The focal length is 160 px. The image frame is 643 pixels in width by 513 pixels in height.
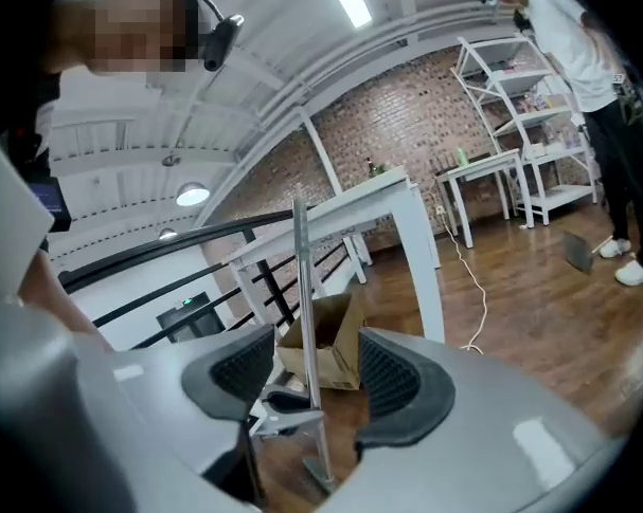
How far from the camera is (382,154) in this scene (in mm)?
1693

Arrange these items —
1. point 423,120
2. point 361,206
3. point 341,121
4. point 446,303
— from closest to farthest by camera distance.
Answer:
point 361,206 < point 446,303 < point 423,120 < point 341,121

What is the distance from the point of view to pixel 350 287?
1.63 m

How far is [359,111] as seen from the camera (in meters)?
1.59

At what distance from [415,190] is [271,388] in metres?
1.38

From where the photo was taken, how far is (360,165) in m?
1.88

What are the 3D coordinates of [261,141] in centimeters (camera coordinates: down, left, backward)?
(-193.6, 99.8, -222.9)

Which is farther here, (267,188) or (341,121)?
(267,188)

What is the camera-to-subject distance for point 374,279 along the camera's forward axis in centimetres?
153.2

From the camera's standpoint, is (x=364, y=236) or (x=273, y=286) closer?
(x=273, y=286)

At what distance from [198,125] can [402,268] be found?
3.28 metres

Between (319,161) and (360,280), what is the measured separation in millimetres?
1762

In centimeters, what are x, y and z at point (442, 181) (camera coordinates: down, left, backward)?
(-76.8, -125.0, -134.6)

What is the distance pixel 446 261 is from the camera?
1183 mm

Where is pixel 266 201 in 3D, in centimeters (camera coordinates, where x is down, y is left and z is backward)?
(-104.0, 103.4, -282.6)

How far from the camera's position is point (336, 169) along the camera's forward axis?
204.0 centimetres

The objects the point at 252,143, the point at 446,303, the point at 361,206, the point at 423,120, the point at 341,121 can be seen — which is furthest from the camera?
the point at 252,143

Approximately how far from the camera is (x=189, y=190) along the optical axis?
169.4cm

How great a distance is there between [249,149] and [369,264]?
3.01m

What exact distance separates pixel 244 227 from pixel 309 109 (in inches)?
84.69

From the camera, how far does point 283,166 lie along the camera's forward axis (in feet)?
7.90

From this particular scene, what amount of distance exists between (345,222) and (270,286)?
2.738ft

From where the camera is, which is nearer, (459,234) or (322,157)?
(459,234)
